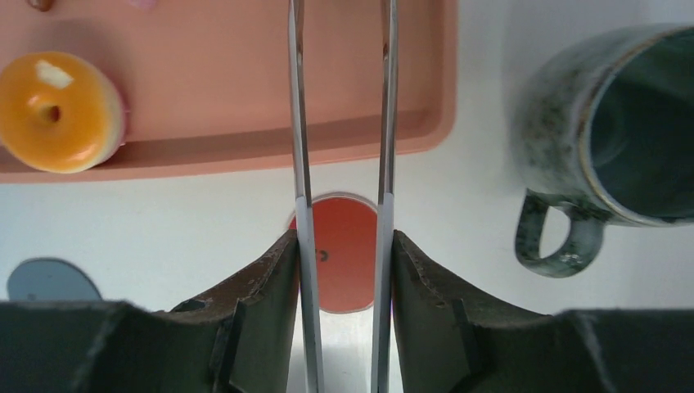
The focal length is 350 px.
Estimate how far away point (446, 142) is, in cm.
23.2
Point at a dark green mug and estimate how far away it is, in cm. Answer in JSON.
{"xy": [603, 123], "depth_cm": 21.2}
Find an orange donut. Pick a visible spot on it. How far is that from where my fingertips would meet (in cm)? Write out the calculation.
Where the fingertips would meet: pixel (346, 236), depth ≈ 14.9 cm
Orange donut: pixel (61, 104), depth ≈ 19.7 cm
Forward = object depth - fingertip depth = 19.7 - 14.9 = 4.8 cm
Right of the fingertips ≈ -16.1 cm
Down from the fingertips ≈ -6.9 cm
Distance = √(forward² + right² + down²) = √(4.8² + (-16.1)² + (-6.9)²) = 18.2 cm
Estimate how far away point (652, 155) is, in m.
0.196
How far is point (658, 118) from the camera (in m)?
0.195
